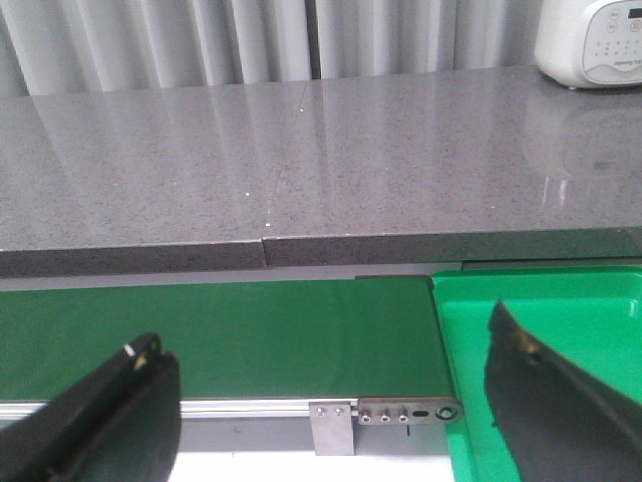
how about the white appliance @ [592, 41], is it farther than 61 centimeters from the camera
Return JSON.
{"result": true}
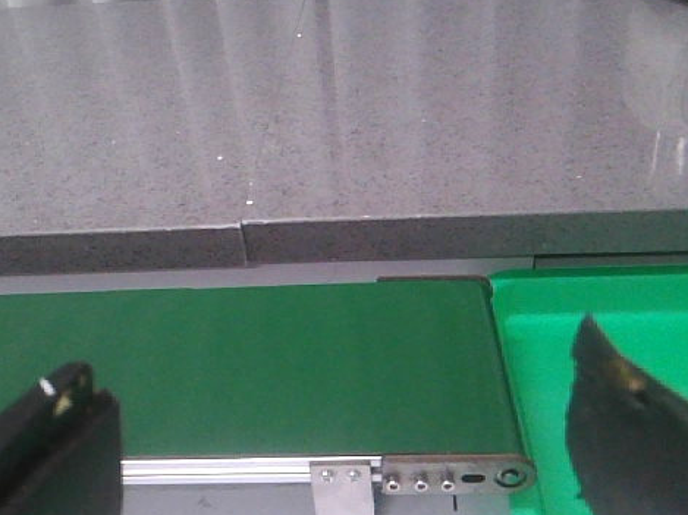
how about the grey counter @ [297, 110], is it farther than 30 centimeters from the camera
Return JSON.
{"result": true}
